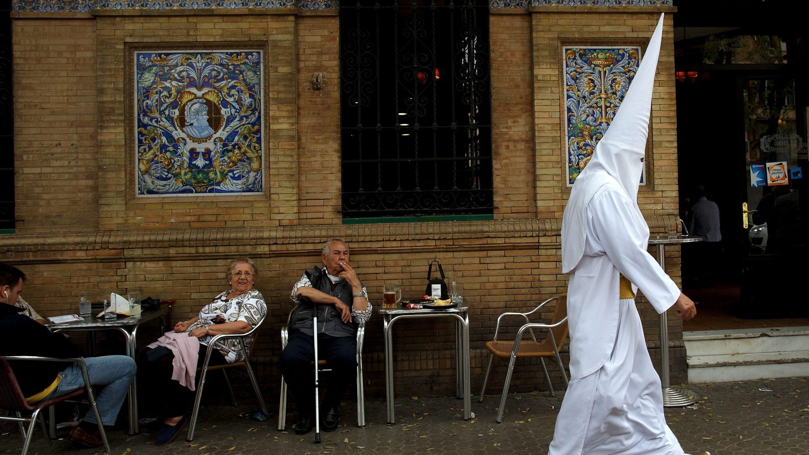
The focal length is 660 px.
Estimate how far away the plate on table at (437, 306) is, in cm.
563.7
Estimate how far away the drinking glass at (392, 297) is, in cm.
572.7
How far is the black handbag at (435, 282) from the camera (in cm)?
592.2
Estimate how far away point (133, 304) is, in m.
5.664
